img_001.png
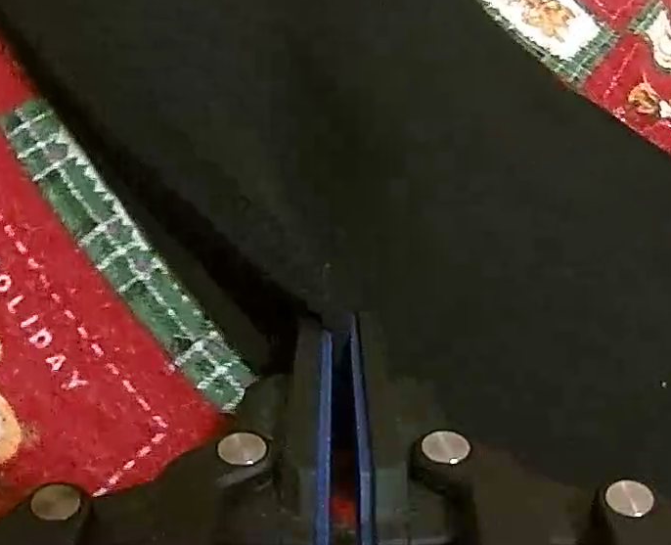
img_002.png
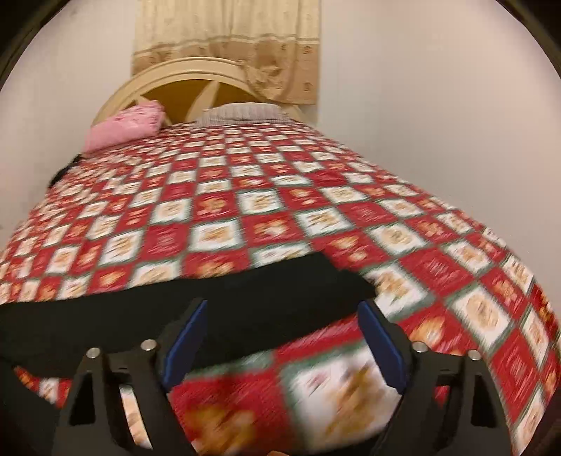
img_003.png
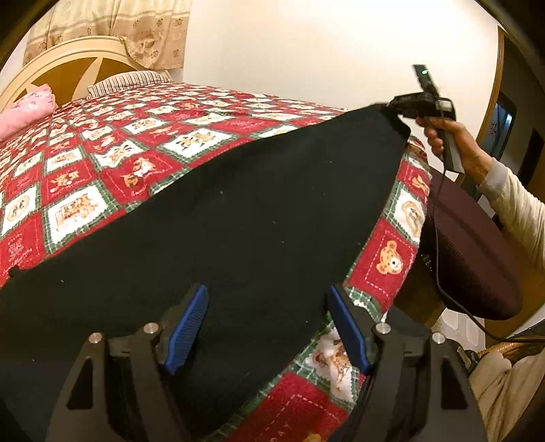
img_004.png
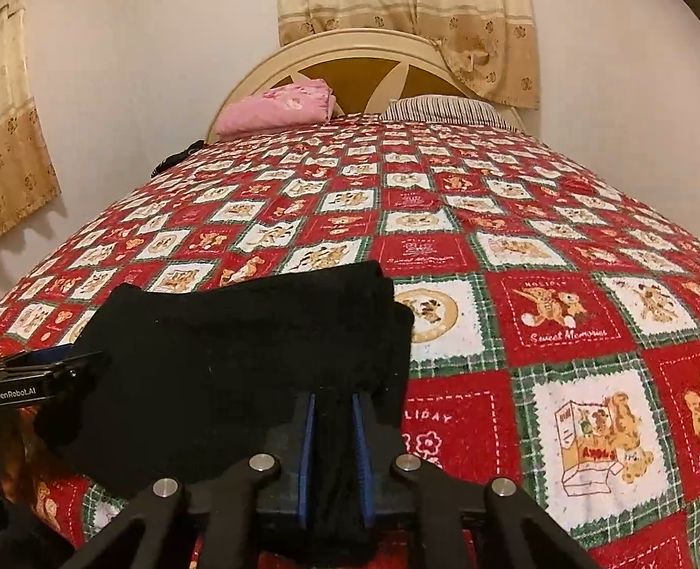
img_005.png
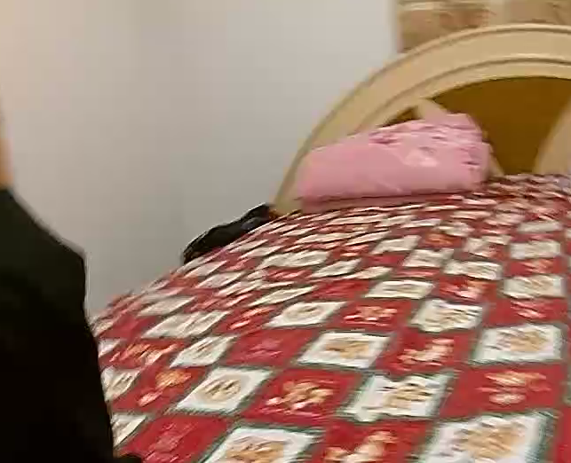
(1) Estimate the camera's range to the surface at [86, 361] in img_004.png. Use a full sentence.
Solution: Along the camera's viewing axis, the surface at [86, 361] in img_004.png is 16.3 centimetres out.
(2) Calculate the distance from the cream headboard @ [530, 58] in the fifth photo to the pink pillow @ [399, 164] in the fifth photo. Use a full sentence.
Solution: The vector from the cream headboard @ [530, 58] in the fifth photo to the pink pillow @ [399, 164] in the fifth photo has a length of 63.0 centimetres.
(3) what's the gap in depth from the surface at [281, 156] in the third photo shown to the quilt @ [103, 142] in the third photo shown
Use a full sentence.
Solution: The additional distance from the camera to the quilt @ [103, 142] in the third photo shown, beyond the surface at [281, 156] in the third photo shown, is 7.5 centimetres.
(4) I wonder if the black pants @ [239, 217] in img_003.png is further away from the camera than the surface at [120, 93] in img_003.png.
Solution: no
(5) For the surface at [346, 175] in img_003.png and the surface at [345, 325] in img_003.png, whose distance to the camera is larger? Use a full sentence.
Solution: Between the surface at [345, 325] in img_003.png and the surface at [346, 175] in img_003.png, the one that lies farther from the camera is the surface at [346, 175] in img_003.png.
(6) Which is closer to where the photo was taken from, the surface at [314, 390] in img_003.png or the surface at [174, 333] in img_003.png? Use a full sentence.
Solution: Of the surface at [314, 390] in img_003.png and the surface at [174, 333] in img_003.png, nearest the camera position is the surface at [174, 333] in img_003.png.
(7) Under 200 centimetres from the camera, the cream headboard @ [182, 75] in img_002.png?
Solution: yes
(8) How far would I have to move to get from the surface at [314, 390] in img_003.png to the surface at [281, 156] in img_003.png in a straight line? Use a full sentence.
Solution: distance from the surface at [314, 390] in img_003.png to the surface at [281, 156] in img_003.png is roughly 19.3 centimetres
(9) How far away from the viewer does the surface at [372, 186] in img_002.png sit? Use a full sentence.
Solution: The range from the camera to the surface at [372, 186] in img_002.png is 54.1 centimetres.
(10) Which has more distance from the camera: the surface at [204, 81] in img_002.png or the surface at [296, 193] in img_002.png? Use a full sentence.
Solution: Seen from the camera, of the surface at [296, 193] in img_002.png and the surface at [204, 81] in img_002.png the further one is the surface at [204, 81] in img_002.png.
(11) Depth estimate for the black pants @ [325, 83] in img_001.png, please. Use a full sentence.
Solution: From where the picture was taken, the black pants @ [325, 83] in img_001.png is about 16.0 centimetres away.
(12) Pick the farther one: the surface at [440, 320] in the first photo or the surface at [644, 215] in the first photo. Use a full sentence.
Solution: Seen from the camera, of the surface at [440, 320] in the first photo and the surface at [644, 215] in the first photo the further one is the surface at [644, 215] in the first photo.
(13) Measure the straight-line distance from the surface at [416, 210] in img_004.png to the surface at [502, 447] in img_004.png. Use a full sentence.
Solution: Going straight from the surface at [416, 210] in img_004.png to the surface at [502, 447] in img_004.png covers 33.9 centimetres.
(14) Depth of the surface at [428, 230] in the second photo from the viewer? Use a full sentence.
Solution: The distance from the camera to the surface at [428, 230] in the second photo comes out to 35.6 centimetres.
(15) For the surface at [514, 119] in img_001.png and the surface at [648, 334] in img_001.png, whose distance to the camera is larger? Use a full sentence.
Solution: Comparing the surface at [648, 334] in img_001.png and the surface at [514, 119] in img_001.png, the more distant object is the surface at [514, 119] in img_001.png.
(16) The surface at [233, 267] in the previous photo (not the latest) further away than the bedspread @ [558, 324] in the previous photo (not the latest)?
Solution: yes
